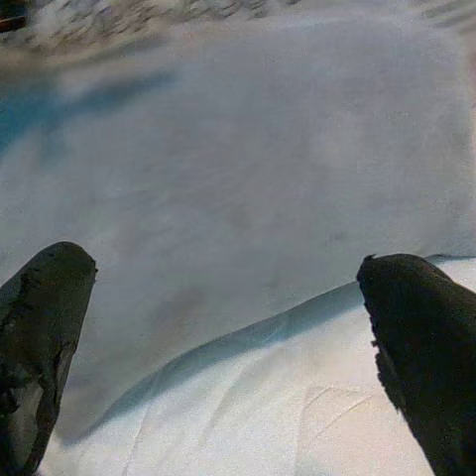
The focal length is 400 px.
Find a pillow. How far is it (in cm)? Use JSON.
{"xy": [228, 182], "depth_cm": 24.6}
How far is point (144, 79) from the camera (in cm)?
23.4
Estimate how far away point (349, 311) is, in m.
0.334
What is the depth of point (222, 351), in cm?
31.8
